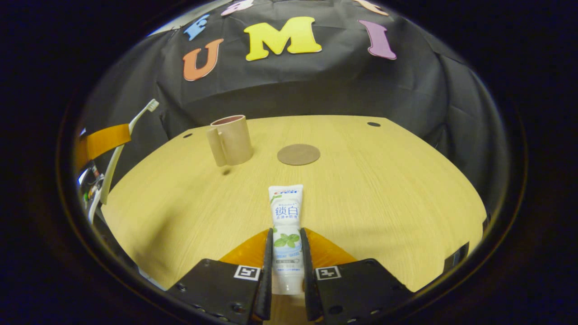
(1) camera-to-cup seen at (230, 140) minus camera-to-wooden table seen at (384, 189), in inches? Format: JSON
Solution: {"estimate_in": 3}
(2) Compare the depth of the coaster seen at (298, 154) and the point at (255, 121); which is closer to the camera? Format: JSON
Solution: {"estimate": "coaster seen at (298, 154)"}
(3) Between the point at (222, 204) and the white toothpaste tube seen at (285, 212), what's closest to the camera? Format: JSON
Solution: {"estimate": "white toothpaste tube seen at (285, 212)"}
